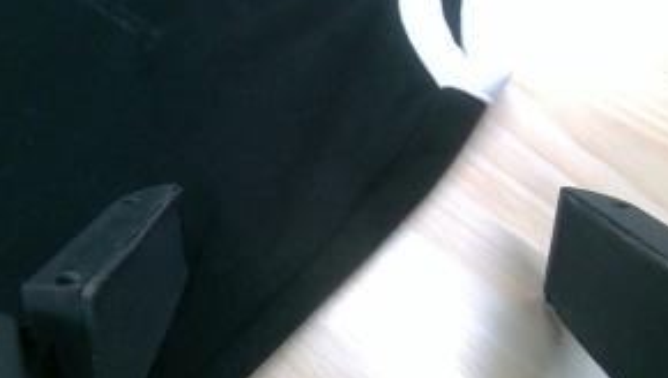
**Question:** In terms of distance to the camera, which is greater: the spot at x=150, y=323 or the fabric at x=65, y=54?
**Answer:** The fabric at x=65, y=54 is the more distant one.

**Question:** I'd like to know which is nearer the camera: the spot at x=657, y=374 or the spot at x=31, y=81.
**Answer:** Pretty sure it's the spot at x=657, y=374.

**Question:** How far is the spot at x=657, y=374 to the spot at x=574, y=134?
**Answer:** 7.4 cm or so.

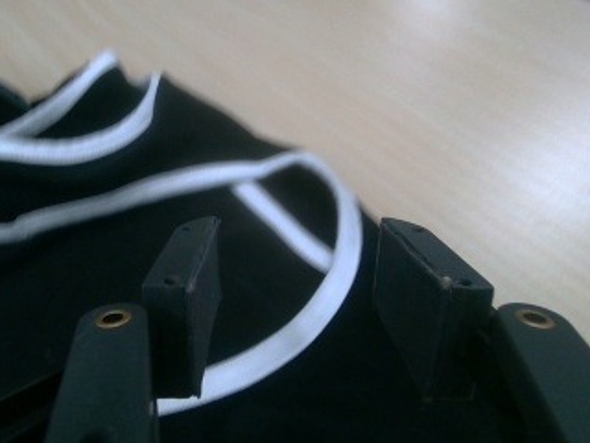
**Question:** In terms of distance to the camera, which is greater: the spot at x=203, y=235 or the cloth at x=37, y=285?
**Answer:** The cloth at x=37, y=285 is the more distant one.

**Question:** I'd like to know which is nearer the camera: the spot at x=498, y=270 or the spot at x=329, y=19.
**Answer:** Pretty sure it's the spot at x=498, y=270.

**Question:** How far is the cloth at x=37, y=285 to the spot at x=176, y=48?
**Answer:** 19.6 cm or so.

